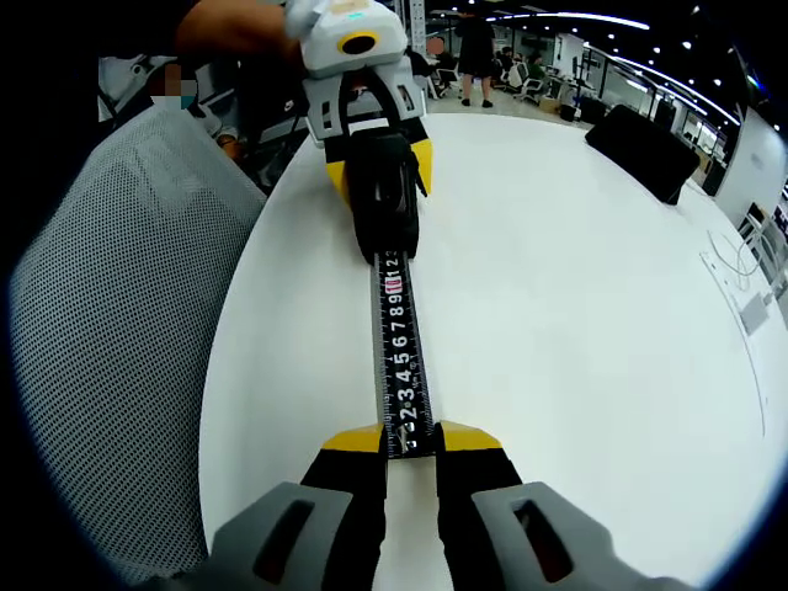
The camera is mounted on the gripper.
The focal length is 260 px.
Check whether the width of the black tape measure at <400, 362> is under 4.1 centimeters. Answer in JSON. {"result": true}
